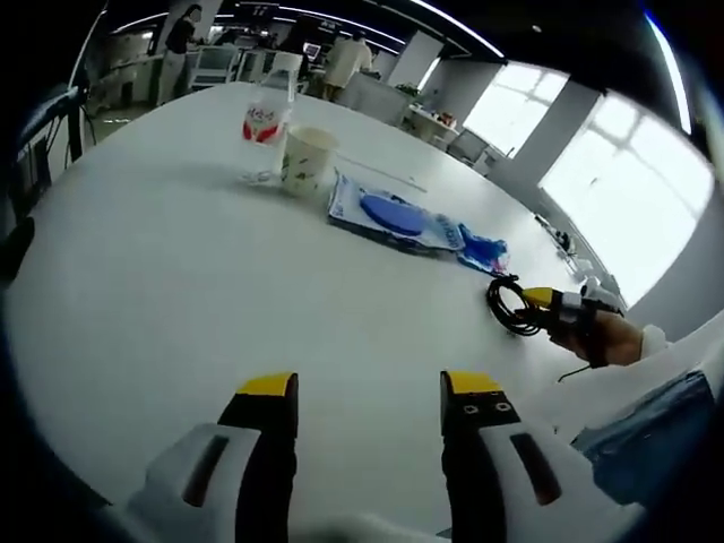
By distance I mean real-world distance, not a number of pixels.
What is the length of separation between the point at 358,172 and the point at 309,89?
2.598 metres

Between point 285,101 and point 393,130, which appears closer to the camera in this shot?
point 285,101

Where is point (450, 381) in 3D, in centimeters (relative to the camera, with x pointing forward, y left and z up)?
(8.6, -3.3, -4.6)

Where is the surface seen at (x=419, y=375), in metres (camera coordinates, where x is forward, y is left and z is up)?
(0.204, -0.046, -0.098)

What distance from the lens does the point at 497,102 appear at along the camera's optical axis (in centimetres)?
280.7

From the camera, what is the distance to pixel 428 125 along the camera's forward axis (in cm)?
294.7

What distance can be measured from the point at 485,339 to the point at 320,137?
344 millimetres

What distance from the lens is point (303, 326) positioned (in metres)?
0.189

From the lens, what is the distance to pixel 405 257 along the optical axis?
1.022 feet

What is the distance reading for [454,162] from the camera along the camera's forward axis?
3.113ft

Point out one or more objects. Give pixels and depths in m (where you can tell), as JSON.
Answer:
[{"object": "larger blue-and-clear bag", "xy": [391, 215]}, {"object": "small blue packet", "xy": [483, 251], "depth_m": 0.407}, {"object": "black cable", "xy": [510, 310]}, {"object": "table", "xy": [170, 283], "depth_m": 0.151}, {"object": "red label", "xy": [264, 118], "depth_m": 0.207}, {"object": "paper cup", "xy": [308, 160], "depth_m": 0.254}]

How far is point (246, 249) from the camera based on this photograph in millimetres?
211

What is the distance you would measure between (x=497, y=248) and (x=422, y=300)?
239 millimetres

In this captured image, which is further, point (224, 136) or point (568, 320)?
point (224, 136)

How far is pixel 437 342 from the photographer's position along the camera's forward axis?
0.240 meters

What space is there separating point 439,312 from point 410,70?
606.0 centimetres

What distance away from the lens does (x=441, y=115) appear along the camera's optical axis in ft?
9.844

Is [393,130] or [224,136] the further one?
[393,130]
